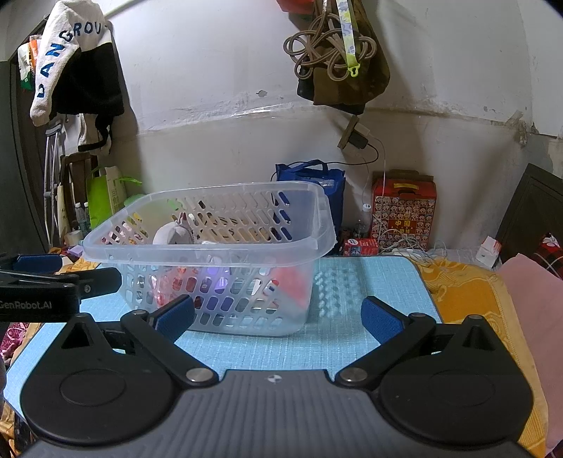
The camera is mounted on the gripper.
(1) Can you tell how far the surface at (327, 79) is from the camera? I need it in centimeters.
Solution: 62.0
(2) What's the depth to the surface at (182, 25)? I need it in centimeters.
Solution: 77.1
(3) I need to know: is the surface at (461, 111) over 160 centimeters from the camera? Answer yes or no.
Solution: No
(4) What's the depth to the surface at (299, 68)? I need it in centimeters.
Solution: 66.4
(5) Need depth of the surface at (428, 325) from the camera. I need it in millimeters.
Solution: 74
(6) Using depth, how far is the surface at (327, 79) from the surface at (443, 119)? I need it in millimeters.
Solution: 506
